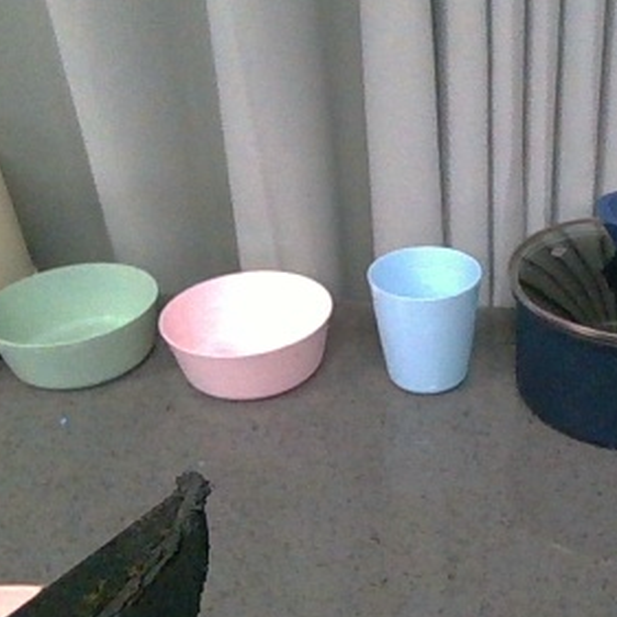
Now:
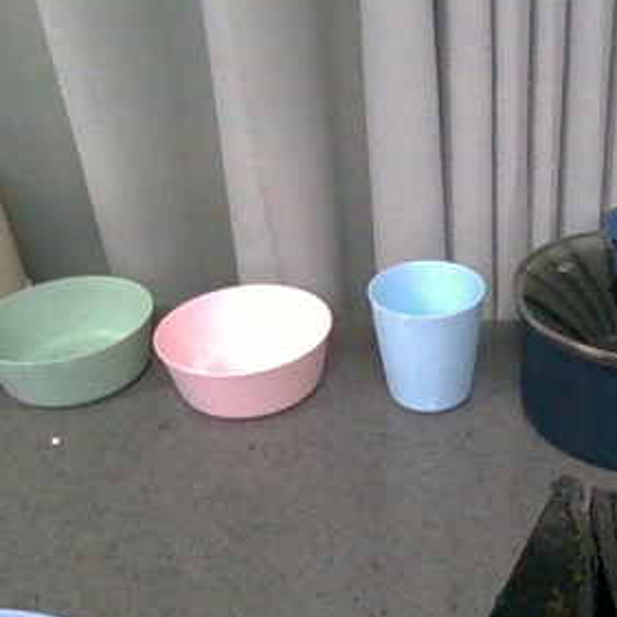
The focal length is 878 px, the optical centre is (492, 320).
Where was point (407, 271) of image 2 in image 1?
[405, 256]
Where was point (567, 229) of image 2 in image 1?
[561, 216]
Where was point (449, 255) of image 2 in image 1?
[446, 241]
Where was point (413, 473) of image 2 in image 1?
[412, 451]
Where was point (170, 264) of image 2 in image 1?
[174, 250]
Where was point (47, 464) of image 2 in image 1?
[55, 442]
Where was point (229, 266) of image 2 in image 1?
[231, 252]
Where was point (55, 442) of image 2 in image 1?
[64, 422]
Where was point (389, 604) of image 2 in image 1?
[389, 573]
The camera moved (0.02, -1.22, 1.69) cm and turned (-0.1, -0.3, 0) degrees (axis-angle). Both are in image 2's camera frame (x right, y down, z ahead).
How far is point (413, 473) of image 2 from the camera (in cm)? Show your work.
Match in image 1: (412, 451)
Lens distortion: small
With the camera's turn undone = (412, 451) rotated by (0.1, 0.3, 0) degrees = (417, 449)
Shift in y = 449 - 473 = -24 px
Pixels from centre = 449 - 320 = 129 px
Depth = (focal length × move down - pixels from centre × move ahead) / shift = (878 × (-1.22) - 129 × 1.69) / (-24) = (-1071.16 - 218.01) / (-24) = -1289.17 / (-24) = 53.7 cm
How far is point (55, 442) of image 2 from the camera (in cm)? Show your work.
Match in image 1: (64, 422)
Lens distortion: small
With the camera's turn undone = (64, 422) rotated by (0.1, 0.3, 0) degrees = (70, 420)
Shift in y = 420 - 442 = -22 px
Pixels from centre = 420 - 320 = 100 px
Depth = (focal length × move down - pixels from centre × move ahead) / shift = (878 × (-1.22) - 100 × 1.69) / (-22) = (-1071.16 - 169) / (-22) = -1240.16 / (-22) = 56.4 cm
